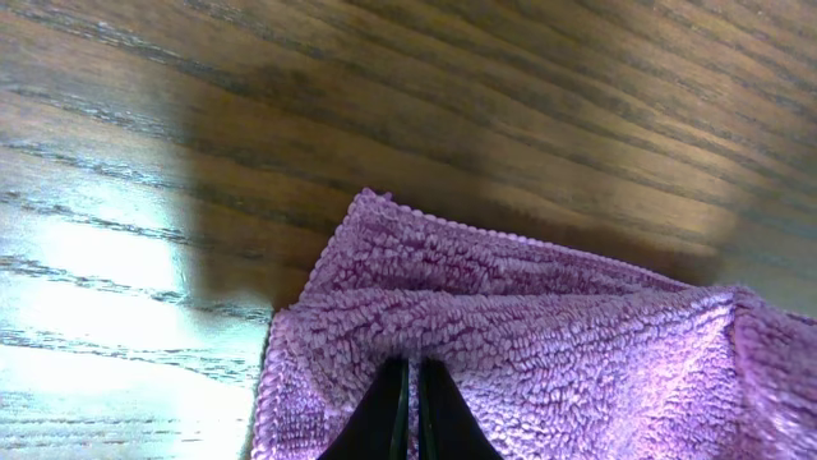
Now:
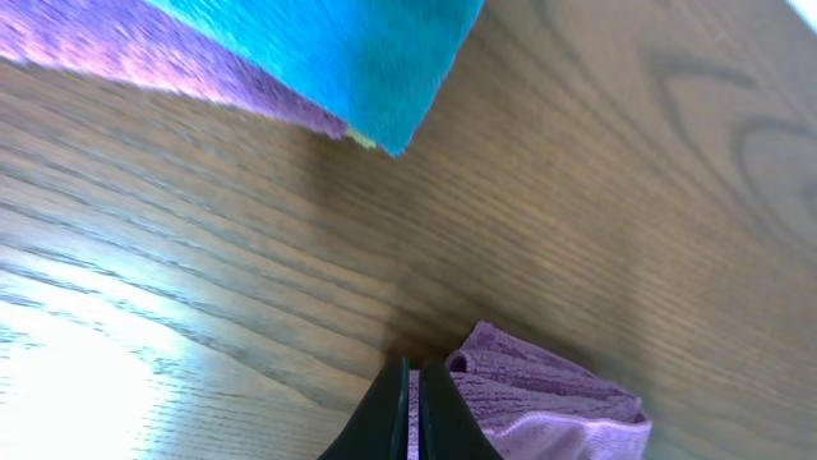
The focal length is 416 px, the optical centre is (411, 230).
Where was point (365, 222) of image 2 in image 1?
out of view
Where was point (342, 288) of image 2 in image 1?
out of view
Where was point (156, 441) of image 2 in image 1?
out of view
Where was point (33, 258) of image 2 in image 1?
out of view
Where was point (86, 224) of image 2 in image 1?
out of view
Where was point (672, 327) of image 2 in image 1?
out of view
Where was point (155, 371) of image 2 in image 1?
out of view
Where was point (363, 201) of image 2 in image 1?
out of view
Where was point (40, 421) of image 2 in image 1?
out of view
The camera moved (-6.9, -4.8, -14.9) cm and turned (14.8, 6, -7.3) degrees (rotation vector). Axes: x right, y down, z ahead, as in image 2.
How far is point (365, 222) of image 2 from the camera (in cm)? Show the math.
In image 1: out of view, so can't triangulate
Estimated depth ≈ 20.0 cm
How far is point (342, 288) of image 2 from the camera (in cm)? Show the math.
In image 1: out of view, so can't triangulate
Estimated depth ≈ 20.1 cm
